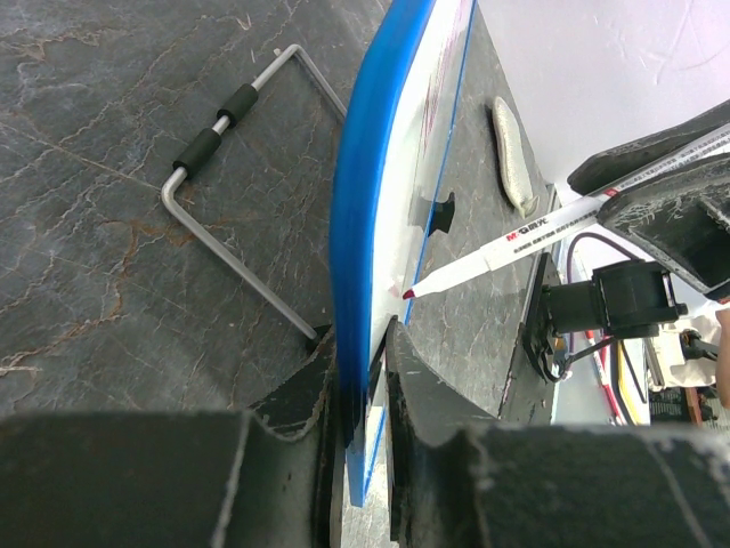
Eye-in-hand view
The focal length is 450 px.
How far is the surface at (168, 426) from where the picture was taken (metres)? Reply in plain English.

The depth of the surface at (168, 426) is 0.034 metres.

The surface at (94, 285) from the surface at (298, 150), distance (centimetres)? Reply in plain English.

The surface at (94, 285) and the surface at (298, 150) sit about 14.1 centimetres from each other.

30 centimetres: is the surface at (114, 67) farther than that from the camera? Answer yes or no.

No

